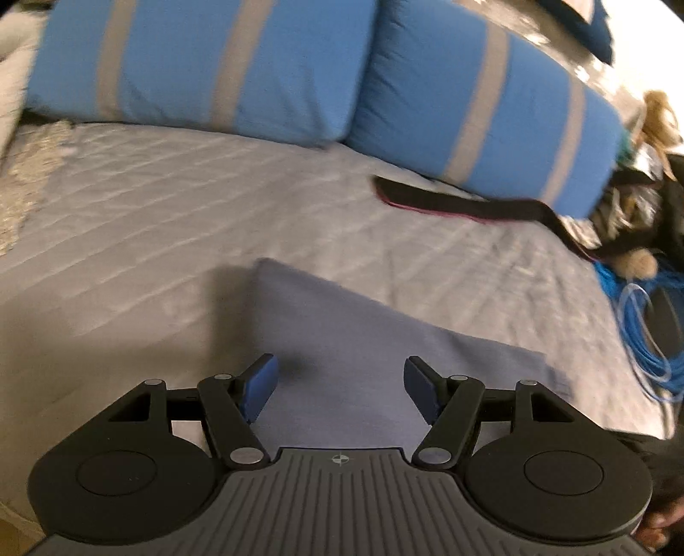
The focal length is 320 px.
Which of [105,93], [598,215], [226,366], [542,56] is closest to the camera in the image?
[226,366]

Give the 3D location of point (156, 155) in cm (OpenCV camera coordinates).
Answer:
(-25.6, -18.5, 36.6)

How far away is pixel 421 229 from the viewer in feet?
1.43

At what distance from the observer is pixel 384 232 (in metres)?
0.40

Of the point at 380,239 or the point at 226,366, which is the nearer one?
the point at 226,366

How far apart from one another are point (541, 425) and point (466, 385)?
30 mm

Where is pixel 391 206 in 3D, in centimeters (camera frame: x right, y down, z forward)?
(7.5, -11.5, 44.3)

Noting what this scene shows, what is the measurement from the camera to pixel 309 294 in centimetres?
26.1

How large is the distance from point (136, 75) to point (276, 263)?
0.40m

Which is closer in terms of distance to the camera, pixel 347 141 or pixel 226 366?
pixel 226 366

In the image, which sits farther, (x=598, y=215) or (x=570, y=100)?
(x=598, y=215)

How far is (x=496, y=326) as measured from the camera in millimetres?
359

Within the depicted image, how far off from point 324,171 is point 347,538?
440mm

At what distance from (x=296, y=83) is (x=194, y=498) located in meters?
0.50

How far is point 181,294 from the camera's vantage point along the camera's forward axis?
260mm

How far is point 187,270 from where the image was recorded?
278 millimetres

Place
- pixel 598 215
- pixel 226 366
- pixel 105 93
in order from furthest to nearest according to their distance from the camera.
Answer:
pixel 598 215
pixel 105 93
pixel 226 366

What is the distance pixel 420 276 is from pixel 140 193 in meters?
0.36

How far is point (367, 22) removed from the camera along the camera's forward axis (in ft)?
1.25

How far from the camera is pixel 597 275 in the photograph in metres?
0.55

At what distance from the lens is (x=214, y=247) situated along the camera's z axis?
303 millimetres

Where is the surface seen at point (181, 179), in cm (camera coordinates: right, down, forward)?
(-19.9, -13.6, 35.2)

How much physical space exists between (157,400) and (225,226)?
0.908 feet
